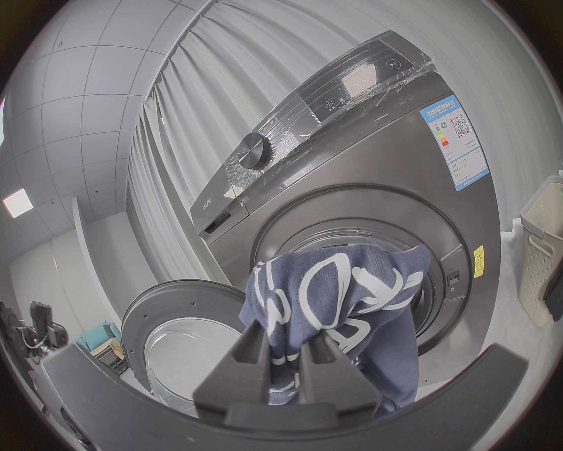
the depth at point (169, 197)? Reply in plain English.
Answer:
1178 mm or so.
What's the z-distance of point (318, 102) from the camera? Reply in plain English.
Answer:
The camera is 167 mm from point (318, 102).
Verify: point (252, 230) has smaller depth from the camera than point (158, 209). Write 1 for yes and 0 for no.
Answer:
1
Give me the range from the camera to point (228, 205). Reply in plain English.
Answer:
Roughly 296 mm from the viewpoint.
